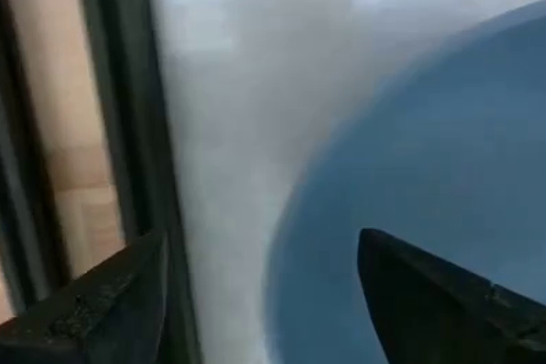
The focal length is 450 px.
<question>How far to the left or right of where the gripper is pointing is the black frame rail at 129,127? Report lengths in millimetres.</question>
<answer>Looks like 47 mm to the left.</answer>
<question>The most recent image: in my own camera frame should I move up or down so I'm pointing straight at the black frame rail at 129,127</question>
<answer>The gripper should go up.</answer>
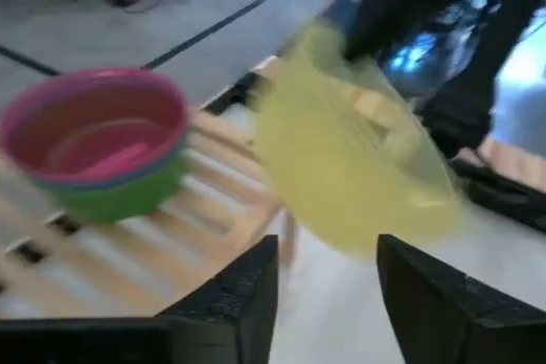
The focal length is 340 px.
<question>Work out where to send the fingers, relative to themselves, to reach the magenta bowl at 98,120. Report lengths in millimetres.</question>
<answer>About 170 mm to the left, 18 mm up and 174 mm forward.</answer>
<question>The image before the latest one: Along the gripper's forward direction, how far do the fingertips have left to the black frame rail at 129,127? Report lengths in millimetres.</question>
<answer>The black frame rail at 129,127: 73 mm.</answer>
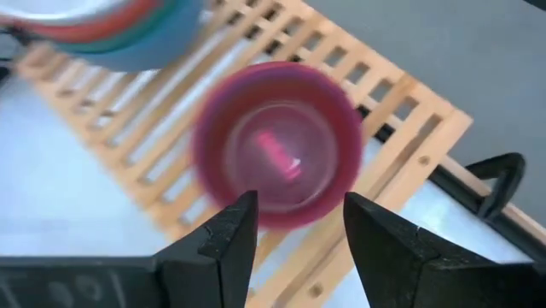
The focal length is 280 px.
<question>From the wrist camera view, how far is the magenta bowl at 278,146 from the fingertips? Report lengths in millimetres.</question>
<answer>About 89 mm straight-line.</answer>
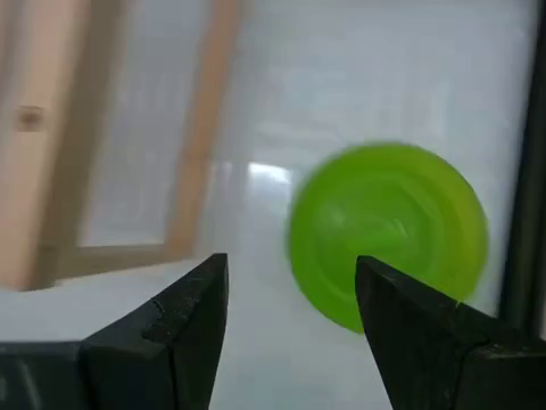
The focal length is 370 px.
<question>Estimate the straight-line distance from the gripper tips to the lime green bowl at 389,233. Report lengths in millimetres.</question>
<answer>I estimate 170 mm.</answer>
